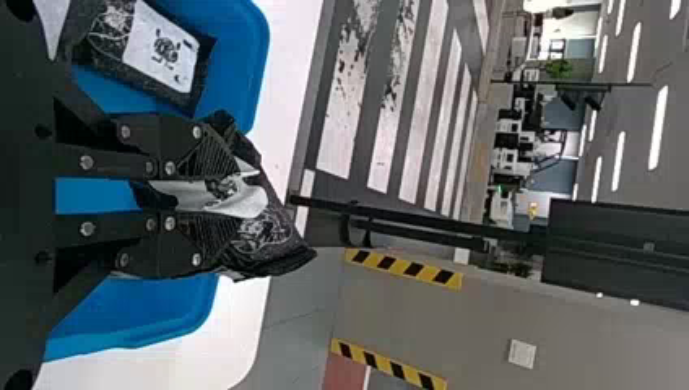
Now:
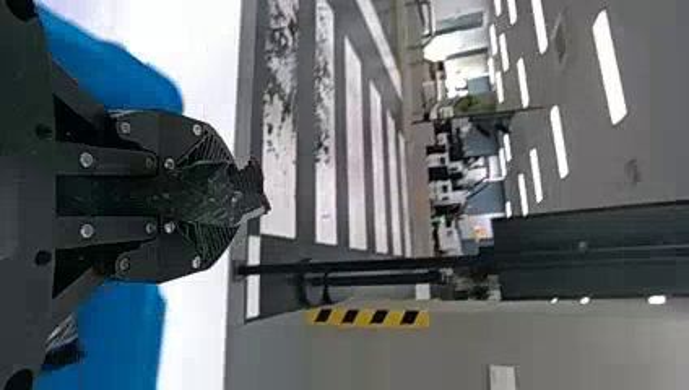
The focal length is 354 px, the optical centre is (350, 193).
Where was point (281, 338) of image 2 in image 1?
[319, 268]
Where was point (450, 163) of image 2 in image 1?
[522, 131]
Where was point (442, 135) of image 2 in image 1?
[521, 100]
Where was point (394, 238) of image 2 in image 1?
[444, 197]
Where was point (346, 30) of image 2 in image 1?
out of view
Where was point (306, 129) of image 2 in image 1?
[377, 72]
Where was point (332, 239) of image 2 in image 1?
[383, 187]
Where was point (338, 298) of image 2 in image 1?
[378, 244]
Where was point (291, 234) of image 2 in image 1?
[345, 175]
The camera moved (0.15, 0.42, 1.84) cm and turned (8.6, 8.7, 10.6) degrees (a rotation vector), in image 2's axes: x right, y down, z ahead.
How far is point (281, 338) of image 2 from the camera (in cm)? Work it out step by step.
In image 1: (319, 268)
Lens distortion: small
With the camera's turn undone = (319, 268) rotated by (-8.6, -8.7, -10.6) degrees = (282, 338)
Disparity in x = 282 - 281 = 1 px, too small to triangulate
Estimated depth ~ 199.1 cm
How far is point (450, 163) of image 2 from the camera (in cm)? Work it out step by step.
In image 1: (522, 131)
Lens distortion: small
With the camera's turn undone = (522, 131) rotated by (-8.6, -8.7, -10.6) degrees = (449, 163)
Disparity in x = 449 - 450 = -1 px, too small to triangulate
Estimated depth ~ 974.2 cm
